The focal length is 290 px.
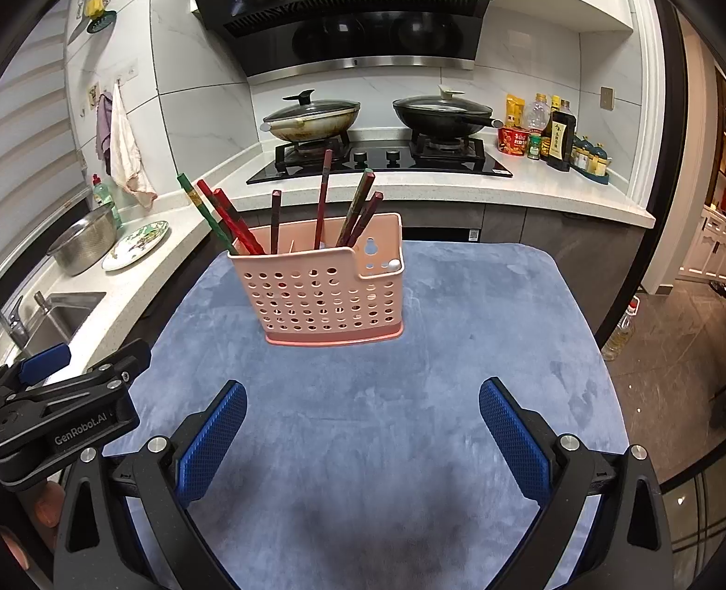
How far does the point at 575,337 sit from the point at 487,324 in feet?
0.468

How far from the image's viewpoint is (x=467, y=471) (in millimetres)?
231

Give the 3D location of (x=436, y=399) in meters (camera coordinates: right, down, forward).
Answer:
(0.082, 0.115, 0.297)

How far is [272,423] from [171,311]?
387 millimetres

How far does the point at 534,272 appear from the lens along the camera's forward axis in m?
0.442

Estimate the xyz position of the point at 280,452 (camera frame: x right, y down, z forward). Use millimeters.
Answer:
(-87, 165, 261)

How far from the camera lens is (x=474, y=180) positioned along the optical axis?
64.6cm

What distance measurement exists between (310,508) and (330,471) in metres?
0.045

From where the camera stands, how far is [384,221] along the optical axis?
0.317 meters

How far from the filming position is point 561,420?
0.818 feet

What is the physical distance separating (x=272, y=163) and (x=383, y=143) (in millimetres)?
419

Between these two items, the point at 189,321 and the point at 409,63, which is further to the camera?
the point at 409,63

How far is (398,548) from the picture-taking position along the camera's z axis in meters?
0.181

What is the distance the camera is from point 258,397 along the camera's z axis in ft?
1.027

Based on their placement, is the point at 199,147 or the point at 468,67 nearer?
the point at 199,147

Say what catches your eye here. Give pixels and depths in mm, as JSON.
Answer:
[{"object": "pink perforated utensil basket", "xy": [322, 295], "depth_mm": 310}, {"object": "blue-grey mat", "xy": [385, 409], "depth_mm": 295}]

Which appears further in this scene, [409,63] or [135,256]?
[409,63]

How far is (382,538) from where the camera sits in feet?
0.623
